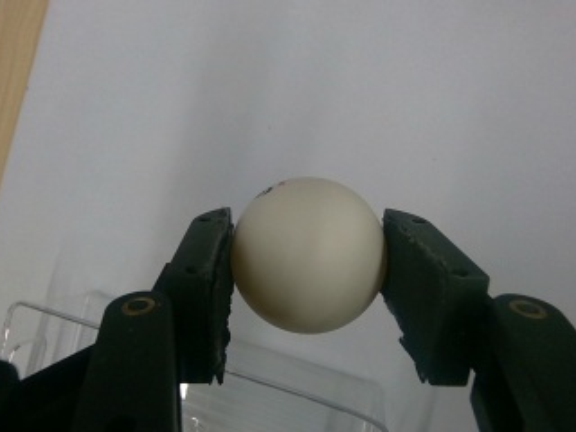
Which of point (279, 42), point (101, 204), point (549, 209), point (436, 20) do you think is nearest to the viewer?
point (549, 209)

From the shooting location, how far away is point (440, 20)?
29.5cm

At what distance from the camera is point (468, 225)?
28.2 cm

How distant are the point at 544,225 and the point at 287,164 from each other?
18.7 cm

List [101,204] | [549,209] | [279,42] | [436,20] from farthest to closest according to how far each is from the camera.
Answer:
[101,204] → [279,42] → [436,20] → [549,209]

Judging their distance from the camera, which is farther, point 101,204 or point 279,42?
point 101,204

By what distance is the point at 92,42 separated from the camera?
35.4 cm

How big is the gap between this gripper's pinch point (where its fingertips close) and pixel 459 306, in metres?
0.06

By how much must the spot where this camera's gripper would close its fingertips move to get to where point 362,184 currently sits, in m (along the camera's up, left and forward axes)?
(0.031, -0.051, 0.185)

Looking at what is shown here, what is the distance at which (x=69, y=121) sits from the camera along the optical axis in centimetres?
35.3

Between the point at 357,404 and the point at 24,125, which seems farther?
the point at 24,125

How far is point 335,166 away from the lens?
0.30m

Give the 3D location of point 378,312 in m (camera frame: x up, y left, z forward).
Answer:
(-0.071, -0.067, 0.290)

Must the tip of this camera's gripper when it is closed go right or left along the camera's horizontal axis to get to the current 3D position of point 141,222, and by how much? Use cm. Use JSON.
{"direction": "left", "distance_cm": 13.2}

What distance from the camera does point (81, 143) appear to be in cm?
34.8

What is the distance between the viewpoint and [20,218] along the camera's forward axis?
0.36 metres

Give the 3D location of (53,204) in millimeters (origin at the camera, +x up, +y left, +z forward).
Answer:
(11, 216, 350)

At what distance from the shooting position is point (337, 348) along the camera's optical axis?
0.962 ft

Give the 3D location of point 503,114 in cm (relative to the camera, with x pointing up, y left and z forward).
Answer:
(7.2, -15.3, 28.3)

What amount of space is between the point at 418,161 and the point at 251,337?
0.18 metres

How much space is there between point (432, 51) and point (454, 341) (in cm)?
28.1

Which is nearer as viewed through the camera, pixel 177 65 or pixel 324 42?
pixel 324 42

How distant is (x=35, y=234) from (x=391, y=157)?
323mm

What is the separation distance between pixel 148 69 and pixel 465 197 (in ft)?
0.92

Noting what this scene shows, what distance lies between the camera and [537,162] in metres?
0.28

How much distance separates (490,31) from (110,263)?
353 mm

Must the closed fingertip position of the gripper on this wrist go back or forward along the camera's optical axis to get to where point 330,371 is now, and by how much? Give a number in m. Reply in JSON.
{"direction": "forward", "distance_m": 0.178}
